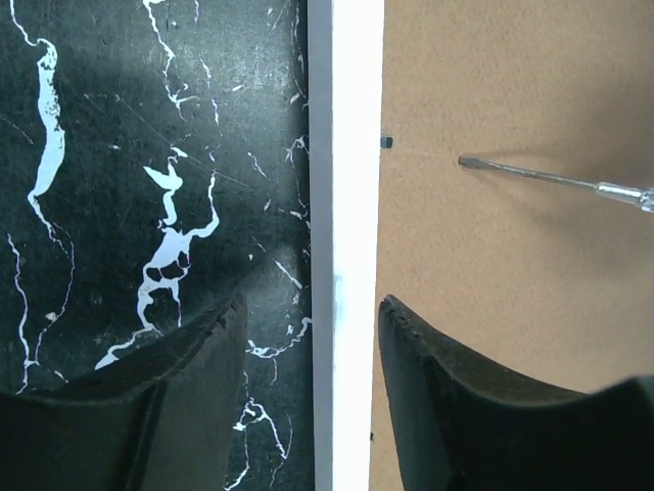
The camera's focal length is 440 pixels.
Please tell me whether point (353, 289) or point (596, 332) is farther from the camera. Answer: Out of point (353, 289) and point (596, 332), the one further from the camera is point (596, 332).
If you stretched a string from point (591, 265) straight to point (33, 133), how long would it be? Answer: Point (591, 265) and point (33, 133) are 24.6 cm apart.
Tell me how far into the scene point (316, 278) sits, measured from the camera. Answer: The camera's distance to point (316, 278) comes out to 18.3 cm.
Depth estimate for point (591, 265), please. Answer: The camera depth at point (591, 265) is 22.3 cm.
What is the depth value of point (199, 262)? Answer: From the viewpoint of this photo, point (199, 262) is 17.0 cm away.
